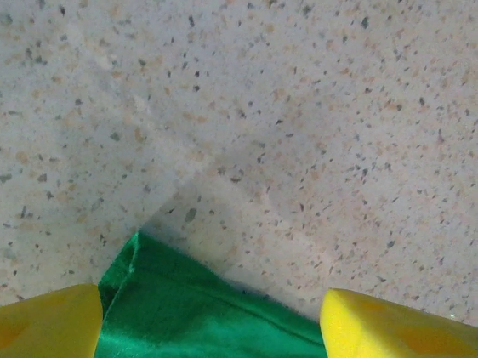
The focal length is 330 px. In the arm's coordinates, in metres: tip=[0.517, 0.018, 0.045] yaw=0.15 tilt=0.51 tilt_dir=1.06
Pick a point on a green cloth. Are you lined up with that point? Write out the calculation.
Green cloth: at (180, 328)
Where the gripper would land: (188, 275)
Error right in the picture ~ -0.004 m
Error up in the picture ~ -0.018 m
Picture right, in the arm's axes = (cos(yaw), sin(yaw)) = (cos(0.15), sin(0.15)) = (0.989, 0.149)
Picture up, in the arm's axes = (-sin(yaw), cos(yaw)) = (-0.149, 0.989)
Move = error right * picture right + error up * picture up = -0.004 * (0.989, 0.149) + (-0.018) * (-0.149, 0.989) = (-0.001, -0.018) m
Goal = tip + move = (0.517, 0.018) + (-0.001, -0.018) = (0.516, 0.000) m
Distance to move = sqrt((-0.001)**2 + (-0.018)**2) = 0.018 m
Lined up (within 0.02 m)? 0.018 < 0.02, so yes
